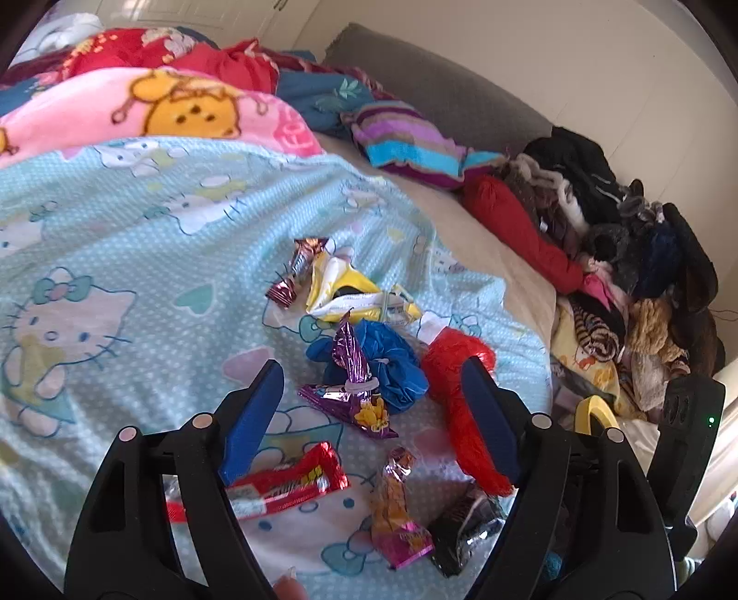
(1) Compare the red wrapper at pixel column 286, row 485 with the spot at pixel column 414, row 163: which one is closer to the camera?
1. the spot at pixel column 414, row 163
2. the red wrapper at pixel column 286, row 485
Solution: 2. the red wrapper at pixel column 286, row 485
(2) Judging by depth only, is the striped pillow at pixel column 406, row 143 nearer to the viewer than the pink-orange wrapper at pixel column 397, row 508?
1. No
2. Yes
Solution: 1. No
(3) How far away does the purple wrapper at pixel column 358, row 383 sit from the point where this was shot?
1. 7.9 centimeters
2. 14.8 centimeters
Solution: 2. 14.8 centimeters
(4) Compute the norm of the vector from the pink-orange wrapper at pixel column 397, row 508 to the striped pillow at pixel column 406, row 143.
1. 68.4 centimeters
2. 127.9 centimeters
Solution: 1. 68.4 centimeters
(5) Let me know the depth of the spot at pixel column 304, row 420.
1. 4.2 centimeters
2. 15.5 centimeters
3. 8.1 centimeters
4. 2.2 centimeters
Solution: 2. 15.5 centimeters
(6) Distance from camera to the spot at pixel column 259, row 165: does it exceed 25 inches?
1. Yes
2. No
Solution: 2. No
